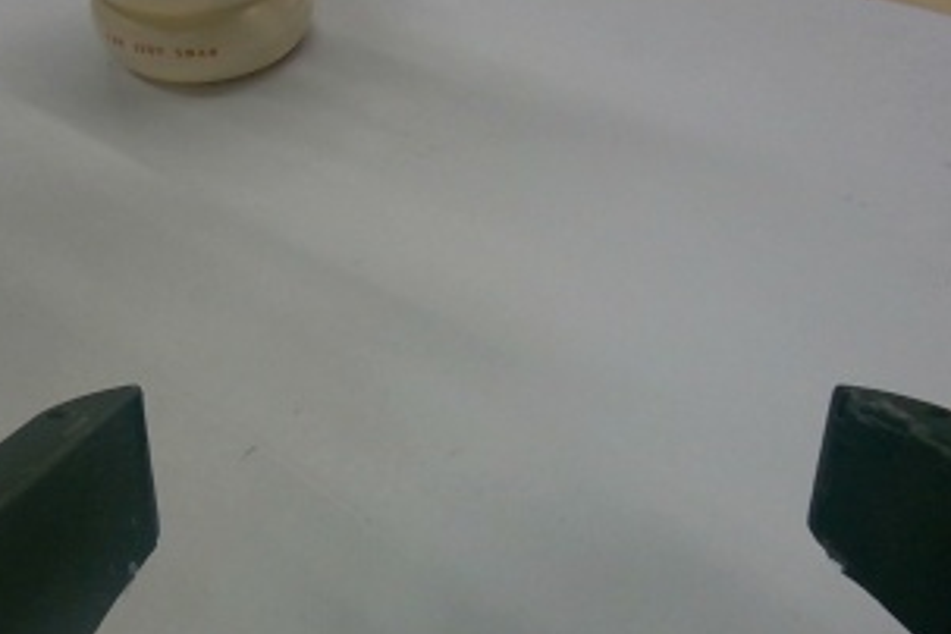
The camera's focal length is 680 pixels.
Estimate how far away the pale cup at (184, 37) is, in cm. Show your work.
Physical size ≈ 9.0 cm
Opposite edges: (102, 37), (306, 37)
Size in the image = 306 − 102 = 204 px
Depth = focal length × physical size ÷ size in the image = 680 × 9.0 ÷ 204 = 30.0 cm
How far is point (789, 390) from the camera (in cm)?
21.1
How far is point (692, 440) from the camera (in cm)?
20.1
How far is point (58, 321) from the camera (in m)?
0.232
